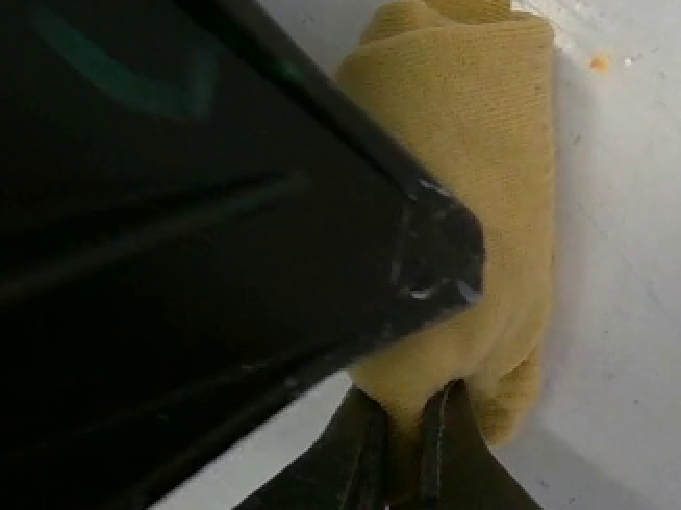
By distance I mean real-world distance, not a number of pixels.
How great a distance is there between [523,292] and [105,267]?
7.9 centimetres

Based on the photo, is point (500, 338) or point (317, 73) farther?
point (500, 338)

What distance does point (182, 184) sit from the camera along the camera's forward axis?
0.08 metres

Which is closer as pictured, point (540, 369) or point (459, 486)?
point (459, 486)

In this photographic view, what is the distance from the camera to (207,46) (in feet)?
0.26

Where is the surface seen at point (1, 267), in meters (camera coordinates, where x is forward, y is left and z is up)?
(0.070, 0.027, -0.001)

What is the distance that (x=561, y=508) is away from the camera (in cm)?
15.4

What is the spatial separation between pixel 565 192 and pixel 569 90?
18 mm

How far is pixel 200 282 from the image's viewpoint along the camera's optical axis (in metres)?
0.08

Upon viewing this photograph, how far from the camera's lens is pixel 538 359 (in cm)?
14.6

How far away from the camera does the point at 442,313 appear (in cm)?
10.8

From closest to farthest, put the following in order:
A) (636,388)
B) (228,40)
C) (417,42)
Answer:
(228,40) → (417,42) → (636,388)

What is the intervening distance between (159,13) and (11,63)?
1.3 centimetres

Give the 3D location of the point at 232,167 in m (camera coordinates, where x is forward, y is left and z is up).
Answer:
(0.083, 0.010, 0.009)

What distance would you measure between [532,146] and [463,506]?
0.07m

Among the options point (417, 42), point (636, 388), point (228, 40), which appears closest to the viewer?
point (228, 40)

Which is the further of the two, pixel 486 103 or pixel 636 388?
pixel 636 388

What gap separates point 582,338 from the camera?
5.87 inches

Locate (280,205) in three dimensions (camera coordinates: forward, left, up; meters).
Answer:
(0.088, 0.006, 0.005)

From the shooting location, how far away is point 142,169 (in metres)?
0.08

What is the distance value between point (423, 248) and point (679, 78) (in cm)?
6.9

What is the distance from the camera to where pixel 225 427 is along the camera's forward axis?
0.09 meters
